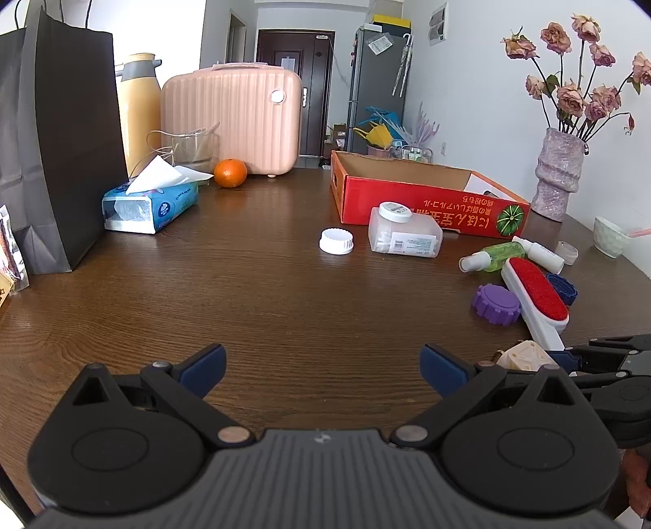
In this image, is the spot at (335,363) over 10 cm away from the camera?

yes

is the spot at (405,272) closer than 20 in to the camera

yes

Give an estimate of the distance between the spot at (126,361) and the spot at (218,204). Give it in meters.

0.335 m

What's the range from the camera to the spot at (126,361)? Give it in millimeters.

188 mm

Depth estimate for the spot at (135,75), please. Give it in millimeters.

483 mm

